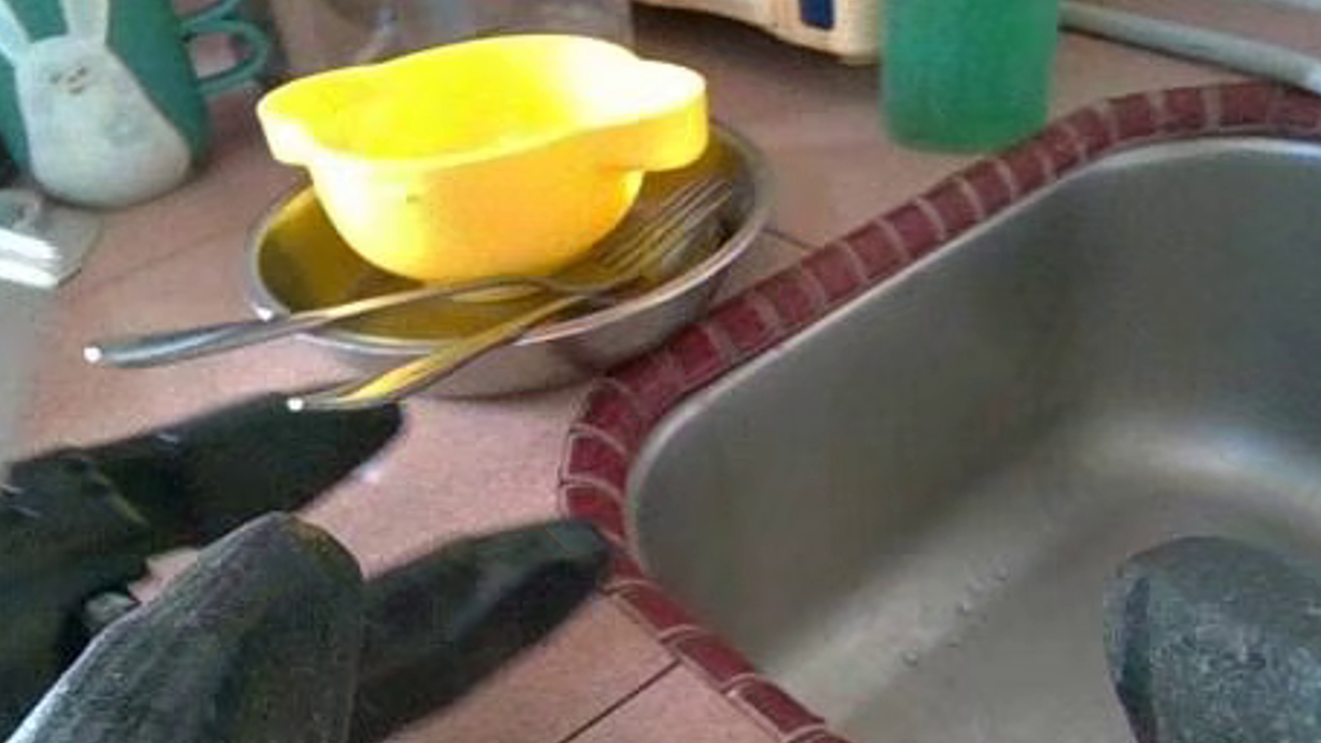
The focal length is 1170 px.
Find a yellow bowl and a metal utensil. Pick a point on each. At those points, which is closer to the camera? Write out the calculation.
Yellow bowl: pixel (486, 158), depth ≈ 30.9 cm
Metal utensil: pixel (643, 248), depth ≈ 34.7 cm
Depths: 30.9 < 34.7
Answer: yellow bowl
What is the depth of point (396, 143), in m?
0.37
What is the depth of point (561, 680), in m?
0.24
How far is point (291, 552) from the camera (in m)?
0.09
